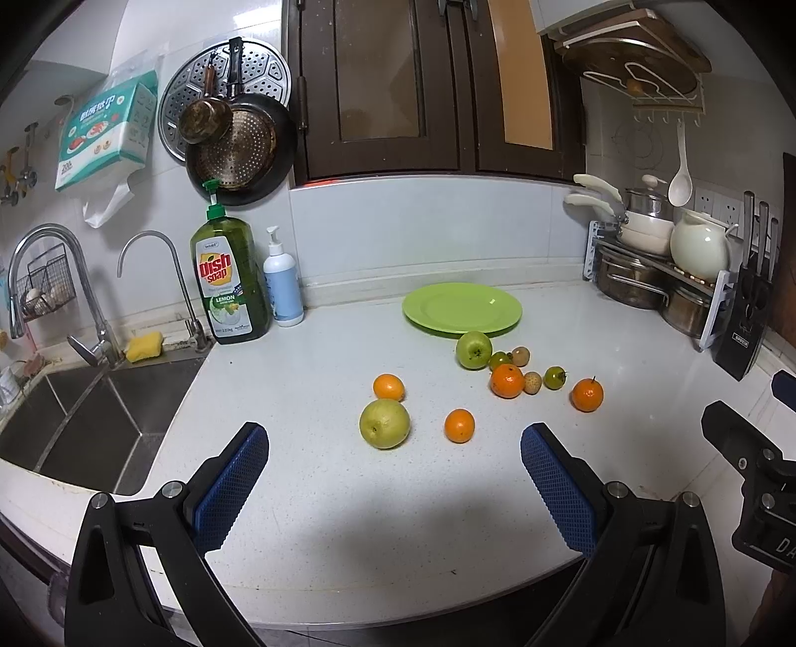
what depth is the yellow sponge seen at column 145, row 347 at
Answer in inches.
20
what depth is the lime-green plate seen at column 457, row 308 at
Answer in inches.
23
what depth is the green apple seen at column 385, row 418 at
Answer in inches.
11
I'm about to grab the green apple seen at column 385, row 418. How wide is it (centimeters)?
5
